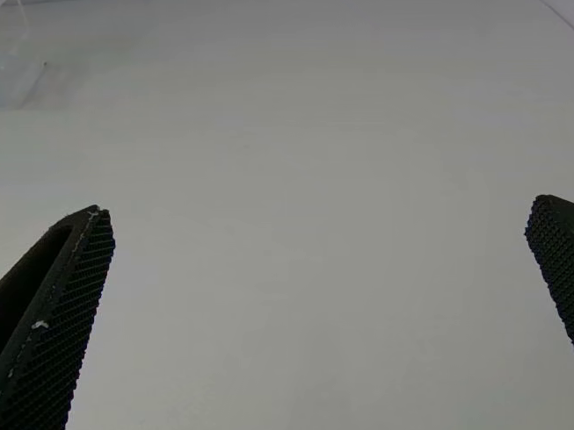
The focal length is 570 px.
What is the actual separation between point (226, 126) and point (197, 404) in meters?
0.24

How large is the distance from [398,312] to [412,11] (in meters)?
0.40

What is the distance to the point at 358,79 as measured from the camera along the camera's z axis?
0.50 meters

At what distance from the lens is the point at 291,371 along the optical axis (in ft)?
0.90

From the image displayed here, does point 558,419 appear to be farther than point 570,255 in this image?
Yes

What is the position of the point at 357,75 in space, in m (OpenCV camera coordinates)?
(0.060, -0.121, 0.503)

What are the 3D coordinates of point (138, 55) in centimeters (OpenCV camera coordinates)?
(-14.6, -15.6, 56.7)

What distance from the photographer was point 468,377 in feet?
0.87

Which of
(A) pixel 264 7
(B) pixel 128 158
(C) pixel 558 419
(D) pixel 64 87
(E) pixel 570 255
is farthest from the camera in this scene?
(A) pixel 264 7

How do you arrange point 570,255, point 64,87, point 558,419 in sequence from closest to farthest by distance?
point 570,255
point 558,419
point 64,87

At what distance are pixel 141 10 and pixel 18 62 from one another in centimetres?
19.8

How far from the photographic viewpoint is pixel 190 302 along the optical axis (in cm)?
31.3

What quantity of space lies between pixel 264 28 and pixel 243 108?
161 mm

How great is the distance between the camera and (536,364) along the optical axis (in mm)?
269

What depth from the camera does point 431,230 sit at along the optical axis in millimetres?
345

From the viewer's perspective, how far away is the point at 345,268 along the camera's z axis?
0.32 metres

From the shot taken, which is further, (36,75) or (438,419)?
(36,75)

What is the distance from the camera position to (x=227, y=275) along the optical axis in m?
0.33

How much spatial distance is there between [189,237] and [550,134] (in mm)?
267

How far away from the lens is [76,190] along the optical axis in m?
0.40

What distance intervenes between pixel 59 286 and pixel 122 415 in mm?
188

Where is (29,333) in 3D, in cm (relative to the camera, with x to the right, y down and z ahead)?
(-3.8, 1.8, 8.4)
